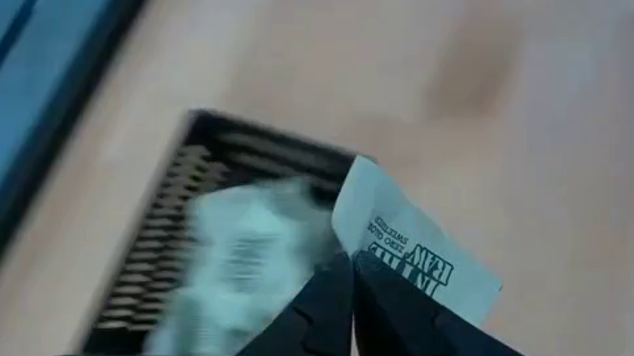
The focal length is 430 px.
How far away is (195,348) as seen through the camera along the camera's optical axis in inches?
8.69

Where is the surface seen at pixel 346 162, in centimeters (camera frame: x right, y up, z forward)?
(1.5, 0.8, 22.9)

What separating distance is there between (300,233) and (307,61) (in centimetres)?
14.4

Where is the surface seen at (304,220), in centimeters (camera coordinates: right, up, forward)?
(-0.7, -2.4, 24.1)

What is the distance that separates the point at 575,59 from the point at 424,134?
11.2cm

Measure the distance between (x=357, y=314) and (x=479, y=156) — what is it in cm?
21.5

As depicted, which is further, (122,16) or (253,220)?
(122,16)

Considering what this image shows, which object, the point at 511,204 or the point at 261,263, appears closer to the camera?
the point at 261,263

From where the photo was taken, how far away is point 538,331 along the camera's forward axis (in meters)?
0.238

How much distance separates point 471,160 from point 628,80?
0.371 ft

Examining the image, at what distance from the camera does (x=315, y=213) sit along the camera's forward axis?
24.7 cm

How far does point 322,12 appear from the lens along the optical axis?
13.09 inches

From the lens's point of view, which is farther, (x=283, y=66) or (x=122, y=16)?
(x=122, y=16)

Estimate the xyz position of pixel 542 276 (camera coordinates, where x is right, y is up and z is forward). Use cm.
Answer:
(13.0, -5.7, 24.8)

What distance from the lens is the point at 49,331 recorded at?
271mm

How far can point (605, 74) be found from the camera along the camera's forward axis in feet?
0.940

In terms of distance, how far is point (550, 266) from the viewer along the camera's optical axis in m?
0.250

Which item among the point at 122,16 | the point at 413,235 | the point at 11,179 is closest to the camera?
the point at 413,235

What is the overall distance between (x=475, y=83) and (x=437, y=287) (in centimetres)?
21.2

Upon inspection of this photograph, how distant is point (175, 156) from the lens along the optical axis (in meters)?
0.251

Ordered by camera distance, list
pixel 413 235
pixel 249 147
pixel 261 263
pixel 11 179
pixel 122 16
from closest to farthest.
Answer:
pixel 413 235, pixel 261 263, pixel 249 147, pixel 11 179, pixel 122 16

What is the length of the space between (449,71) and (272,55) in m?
0.128

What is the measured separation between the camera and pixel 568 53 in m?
0.295
